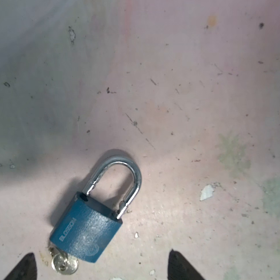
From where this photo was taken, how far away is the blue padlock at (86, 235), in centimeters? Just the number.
11.9
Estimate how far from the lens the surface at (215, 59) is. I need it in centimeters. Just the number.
13.8
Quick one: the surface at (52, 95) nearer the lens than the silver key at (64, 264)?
Yes.
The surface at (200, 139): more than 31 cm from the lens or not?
No.
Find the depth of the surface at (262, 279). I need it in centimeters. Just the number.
18.7
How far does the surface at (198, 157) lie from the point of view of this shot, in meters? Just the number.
0.148
